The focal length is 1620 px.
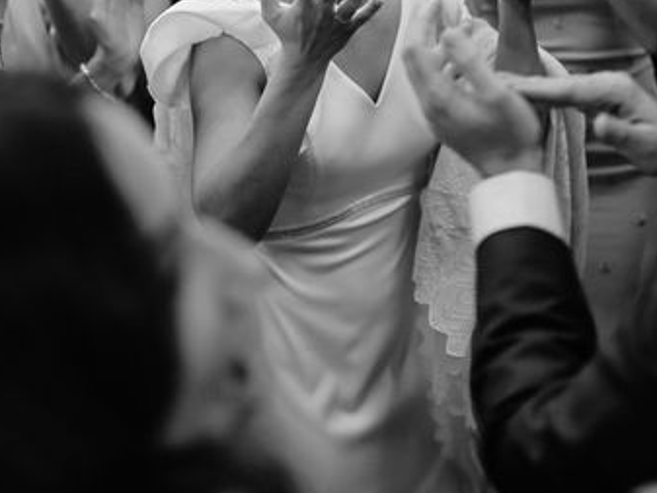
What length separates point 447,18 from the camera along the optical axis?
8.34 feet

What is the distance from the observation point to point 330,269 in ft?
8.35

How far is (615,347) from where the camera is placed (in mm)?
1291

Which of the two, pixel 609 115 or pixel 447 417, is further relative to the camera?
pixel 447 417

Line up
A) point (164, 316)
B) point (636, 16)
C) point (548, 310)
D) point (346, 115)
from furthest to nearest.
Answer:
point (636, 16) → point (346, 115) → point (548, 310) → point (164, 316)

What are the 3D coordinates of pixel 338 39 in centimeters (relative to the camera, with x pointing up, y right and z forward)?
(28, 1, 221)

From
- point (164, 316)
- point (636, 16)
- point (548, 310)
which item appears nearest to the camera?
point (164, 316)

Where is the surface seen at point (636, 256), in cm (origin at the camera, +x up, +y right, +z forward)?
(-2, 61, 321)

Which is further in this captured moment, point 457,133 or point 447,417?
point 447,417

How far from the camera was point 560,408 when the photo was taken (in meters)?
1.33

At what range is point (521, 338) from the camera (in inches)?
56.3

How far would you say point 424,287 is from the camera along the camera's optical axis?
8.48 feet

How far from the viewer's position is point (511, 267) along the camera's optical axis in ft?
4.79

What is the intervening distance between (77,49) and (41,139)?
2.48 m

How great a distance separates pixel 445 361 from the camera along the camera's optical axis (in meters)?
2.63

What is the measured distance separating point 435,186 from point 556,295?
1.10 m

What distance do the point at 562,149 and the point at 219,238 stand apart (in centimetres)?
170

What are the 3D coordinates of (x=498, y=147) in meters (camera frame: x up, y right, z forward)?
(0.10, 0.16, 1.56)

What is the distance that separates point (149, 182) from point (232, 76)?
1.49 m

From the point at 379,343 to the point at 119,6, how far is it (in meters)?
0.95

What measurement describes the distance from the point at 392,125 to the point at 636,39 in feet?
3.06

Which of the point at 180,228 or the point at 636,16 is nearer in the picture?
the point at 180,228

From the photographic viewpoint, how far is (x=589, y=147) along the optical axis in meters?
3.14
